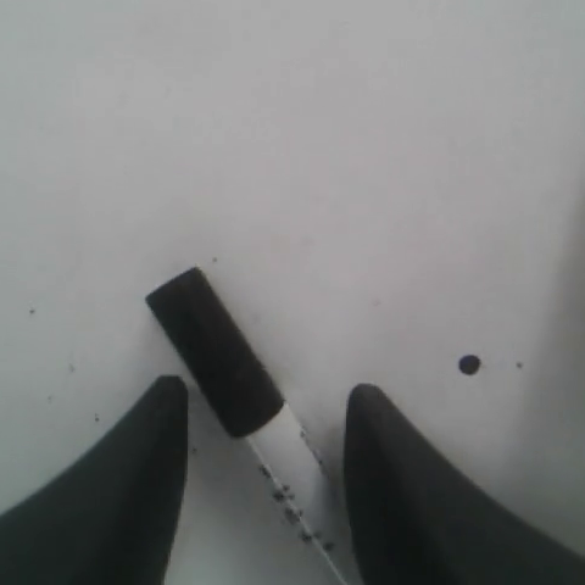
What distance separates the white marker located at x=283, y=469 from the camera?
Answer: 12.1 cm
Need the left-right offset of the white marker located at x=283, y=469 wrt the fingertips.
Answer: right by 0.3 cm
Up or down from the gripper's aim in the wrist cam: how far to the white marker located at x=283, y=469?
Answer: down by 0.8 cm
